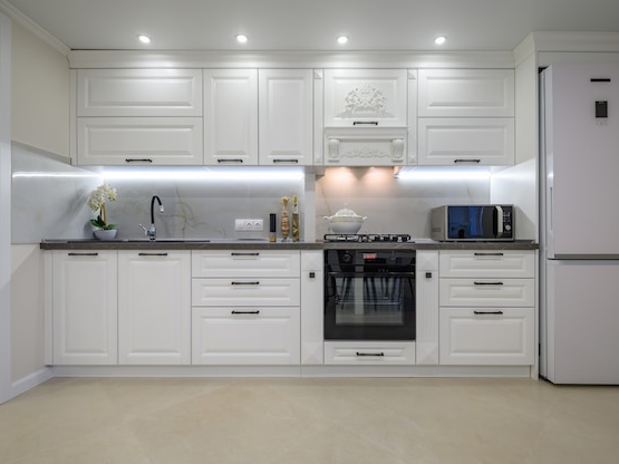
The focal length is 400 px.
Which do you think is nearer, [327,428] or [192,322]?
[327,428]

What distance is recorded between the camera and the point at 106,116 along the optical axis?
3.01 metres

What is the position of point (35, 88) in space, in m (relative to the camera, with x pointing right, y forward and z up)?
(-1.79, 2.67, 0.94)

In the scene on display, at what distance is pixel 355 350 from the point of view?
2.72 meters

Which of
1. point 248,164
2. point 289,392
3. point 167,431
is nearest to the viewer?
point 167,431

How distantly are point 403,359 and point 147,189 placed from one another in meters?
2.45

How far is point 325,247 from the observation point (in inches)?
107

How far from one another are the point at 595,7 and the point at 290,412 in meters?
2.99

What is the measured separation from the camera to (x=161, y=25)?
104 inches

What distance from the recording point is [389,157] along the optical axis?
299cm

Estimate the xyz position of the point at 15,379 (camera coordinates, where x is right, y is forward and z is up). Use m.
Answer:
(-1.79, 2.49, -0.90)

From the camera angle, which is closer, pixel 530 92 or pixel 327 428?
pixel 327 428

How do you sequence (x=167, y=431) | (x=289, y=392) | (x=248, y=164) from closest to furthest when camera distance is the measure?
(x=167, y=431)
(x=289, y=392)
(x=248, y=164)

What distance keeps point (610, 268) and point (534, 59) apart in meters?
1.48

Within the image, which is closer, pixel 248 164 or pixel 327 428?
pixel 327 428

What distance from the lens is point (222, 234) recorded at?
135 inches

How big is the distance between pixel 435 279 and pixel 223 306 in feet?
4.77

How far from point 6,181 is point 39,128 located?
47cm

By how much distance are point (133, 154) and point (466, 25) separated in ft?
8.18

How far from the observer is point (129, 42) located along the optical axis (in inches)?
114

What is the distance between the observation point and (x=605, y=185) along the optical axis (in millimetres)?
2535

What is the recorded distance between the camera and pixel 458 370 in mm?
2750

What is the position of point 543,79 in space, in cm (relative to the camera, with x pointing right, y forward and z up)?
(158, 268, 103)
